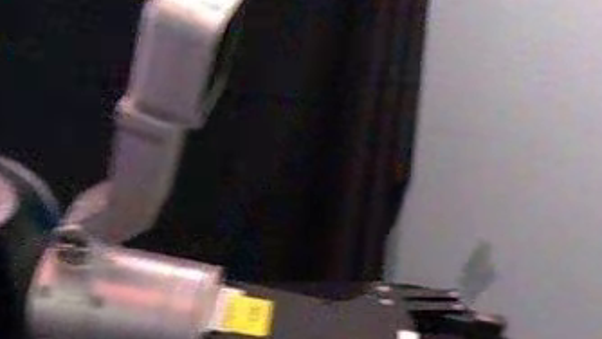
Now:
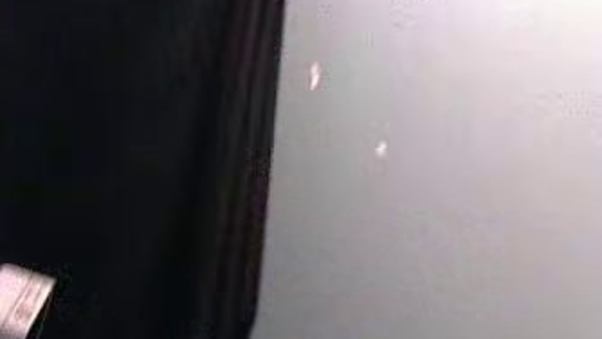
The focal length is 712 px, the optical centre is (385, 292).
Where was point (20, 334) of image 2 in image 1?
[213, 27]
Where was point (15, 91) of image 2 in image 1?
out of view
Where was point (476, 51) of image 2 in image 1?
out of view
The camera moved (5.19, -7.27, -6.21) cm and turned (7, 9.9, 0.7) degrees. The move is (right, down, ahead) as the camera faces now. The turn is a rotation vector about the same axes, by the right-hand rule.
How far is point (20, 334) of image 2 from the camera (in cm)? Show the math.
In image 1: (213, 27)
Lens distortion: small
Without the rotation = (213, 27) rotated by (-7, -9.9, -0.7) degrees = (82, 113)
Shift in y = 113 - 334 = -221 px
Pixels from centre = 113 - 292 = -179 px
Depth = (focal length · move down - pixels from centre · move ahead) / shift = (712 · (-7.27) - (-179) · (-6.21)) / (-221) = (-5176.24 - 1111.59) / (-221) = -6287.83 / (-221) = 28.5 cm
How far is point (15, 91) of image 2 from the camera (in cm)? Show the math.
In image 1: out of view, so can't triangulate
Depth by eye ≈ 84.1 cm
